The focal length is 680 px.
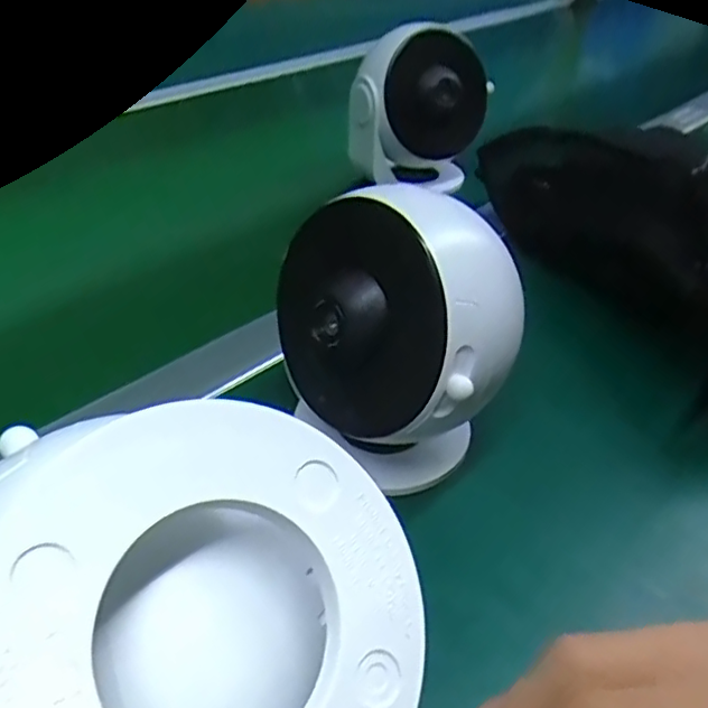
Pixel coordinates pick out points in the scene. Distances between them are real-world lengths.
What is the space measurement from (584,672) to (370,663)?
4.1 centimetres

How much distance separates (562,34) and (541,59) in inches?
3.12

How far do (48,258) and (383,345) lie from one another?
2.221 feet

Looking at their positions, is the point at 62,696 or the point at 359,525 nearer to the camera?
the point at 62,696

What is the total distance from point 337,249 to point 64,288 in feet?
2.135

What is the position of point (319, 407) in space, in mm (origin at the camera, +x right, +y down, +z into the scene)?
(-15, 23, 297)

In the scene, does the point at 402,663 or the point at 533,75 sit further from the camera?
the point at 533,75

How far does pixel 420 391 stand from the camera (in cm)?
25.5

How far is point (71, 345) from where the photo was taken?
831mm

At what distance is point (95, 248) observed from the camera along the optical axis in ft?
2.644

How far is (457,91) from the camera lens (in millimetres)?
521

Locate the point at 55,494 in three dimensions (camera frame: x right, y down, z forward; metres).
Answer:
(-0.054, 0.026, 0.123)

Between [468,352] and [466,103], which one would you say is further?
[466,103]

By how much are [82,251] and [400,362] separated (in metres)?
0.662

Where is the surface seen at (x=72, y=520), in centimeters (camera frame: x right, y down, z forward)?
(-5.0, 2.9, 12.0)

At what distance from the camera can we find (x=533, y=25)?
4.127 ft

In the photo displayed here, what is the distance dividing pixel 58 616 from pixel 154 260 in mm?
728

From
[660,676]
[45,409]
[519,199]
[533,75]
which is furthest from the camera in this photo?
[533,75]

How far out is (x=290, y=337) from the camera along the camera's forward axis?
0.991 ft

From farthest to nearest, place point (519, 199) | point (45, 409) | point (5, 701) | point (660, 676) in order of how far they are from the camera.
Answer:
point (45, 409) > point (519, 199) > point (660, 676) > point (5, 701)

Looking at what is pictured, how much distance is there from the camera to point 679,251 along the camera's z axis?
36.4 cm

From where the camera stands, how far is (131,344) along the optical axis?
0.828 m

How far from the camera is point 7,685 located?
0.343 feet
